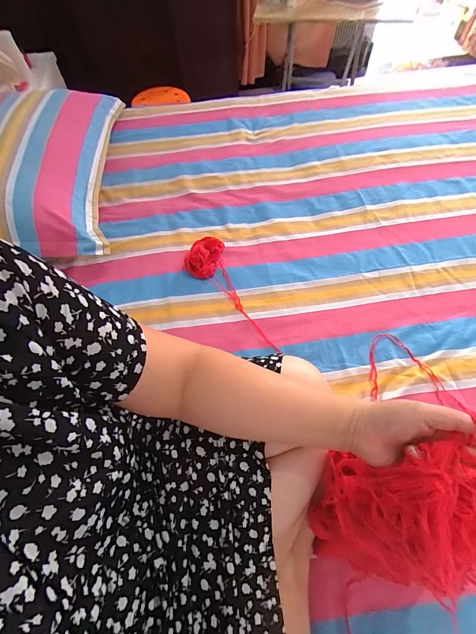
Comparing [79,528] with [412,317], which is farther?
[412,317]

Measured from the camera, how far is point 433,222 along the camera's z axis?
0.729m

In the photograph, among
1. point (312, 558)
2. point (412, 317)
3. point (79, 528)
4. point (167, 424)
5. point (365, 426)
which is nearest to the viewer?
point (79, 528)

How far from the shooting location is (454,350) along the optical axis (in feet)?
1.847

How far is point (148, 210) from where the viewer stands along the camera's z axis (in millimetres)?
814

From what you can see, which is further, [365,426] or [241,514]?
[241,514]

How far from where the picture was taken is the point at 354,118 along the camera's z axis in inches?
37.61

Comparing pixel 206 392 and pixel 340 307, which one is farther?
pixel 340 307

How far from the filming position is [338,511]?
33.9 cm

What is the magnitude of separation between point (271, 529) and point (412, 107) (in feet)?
4.048

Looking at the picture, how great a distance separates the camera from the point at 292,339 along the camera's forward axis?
1.958 feet

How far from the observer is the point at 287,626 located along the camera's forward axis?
343 millimetres

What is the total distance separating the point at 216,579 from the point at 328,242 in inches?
25.74

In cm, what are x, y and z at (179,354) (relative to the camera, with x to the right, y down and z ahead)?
(-6.6, 4.2, 33.6)

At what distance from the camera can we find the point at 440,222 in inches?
28.71

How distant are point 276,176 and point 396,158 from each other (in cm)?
34.0

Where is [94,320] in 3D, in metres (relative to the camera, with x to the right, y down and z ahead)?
(-0.124, 0.003, 0.261)

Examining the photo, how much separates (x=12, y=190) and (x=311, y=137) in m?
0.846

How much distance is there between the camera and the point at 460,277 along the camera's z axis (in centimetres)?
64.5

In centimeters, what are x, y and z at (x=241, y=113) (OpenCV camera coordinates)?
(1.3, -69.6, 102.7)

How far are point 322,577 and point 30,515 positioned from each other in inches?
16.86

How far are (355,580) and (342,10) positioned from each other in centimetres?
207.2

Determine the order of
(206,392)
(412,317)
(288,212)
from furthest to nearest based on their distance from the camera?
(288,212) → (412,317) → (206,392)
